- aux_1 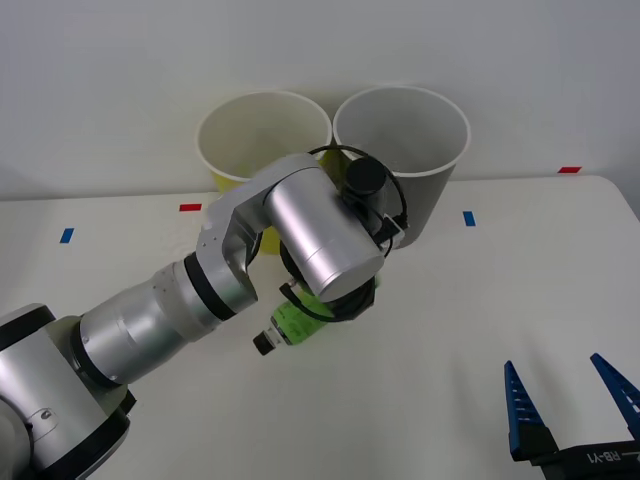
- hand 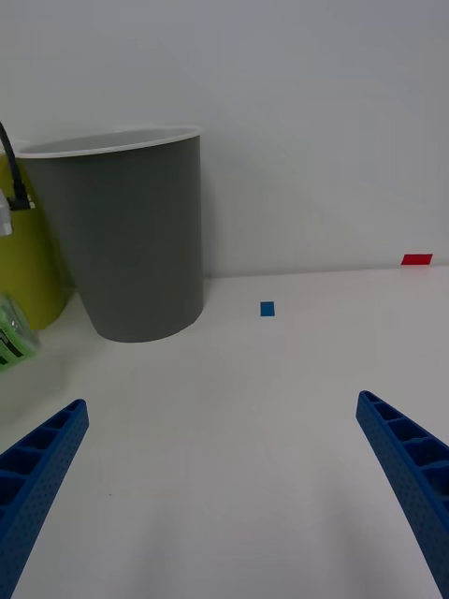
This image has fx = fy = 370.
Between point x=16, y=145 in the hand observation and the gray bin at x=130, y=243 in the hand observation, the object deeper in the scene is point x=16, y=145 in the hand observation.
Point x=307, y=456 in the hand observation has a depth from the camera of 30 cm.
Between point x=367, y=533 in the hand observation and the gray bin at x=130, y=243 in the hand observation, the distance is 34 cm.
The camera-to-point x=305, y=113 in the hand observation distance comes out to 47 cm.
